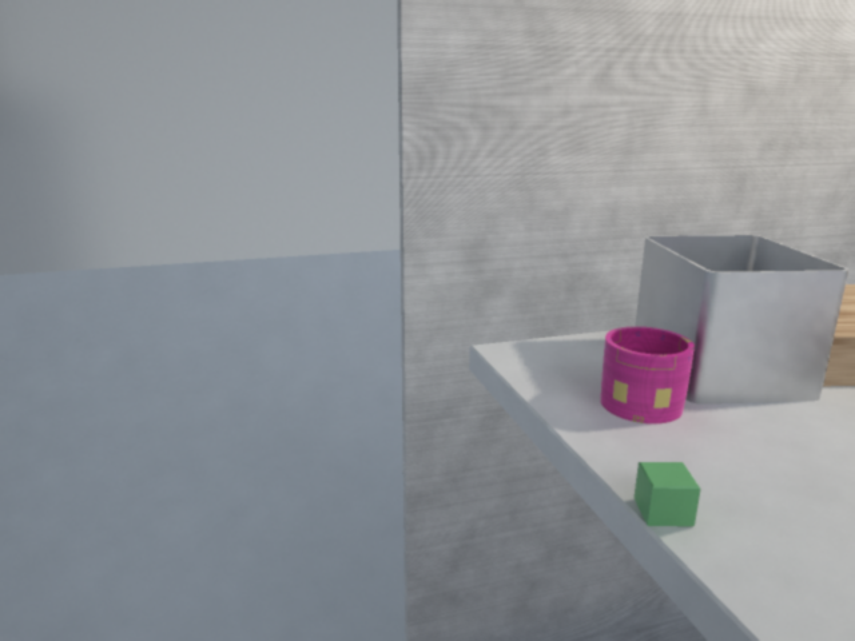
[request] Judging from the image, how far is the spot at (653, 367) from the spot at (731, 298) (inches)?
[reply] 3.6
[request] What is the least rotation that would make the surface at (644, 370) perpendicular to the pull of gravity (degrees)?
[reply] 90
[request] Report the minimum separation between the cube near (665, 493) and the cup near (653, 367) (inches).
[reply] 4.0
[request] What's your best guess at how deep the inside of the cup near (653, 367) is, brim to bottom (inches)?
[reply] 2.2
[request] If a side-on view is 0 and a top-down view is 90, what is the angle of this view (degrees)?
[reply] 19
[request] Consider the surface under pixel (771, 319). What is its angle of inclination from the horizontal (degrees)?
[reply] 90
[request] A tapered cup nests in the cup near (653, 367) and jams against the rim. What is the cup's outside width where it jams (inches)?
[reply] 2.4
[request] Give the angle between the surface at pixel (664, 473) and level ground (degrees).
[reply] 0
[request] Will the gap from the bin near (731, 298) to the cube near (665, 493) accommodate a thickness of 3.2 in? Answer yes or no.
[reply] Yes
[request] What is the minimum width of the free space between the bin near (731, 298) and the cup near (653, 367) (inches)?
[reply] 0.3
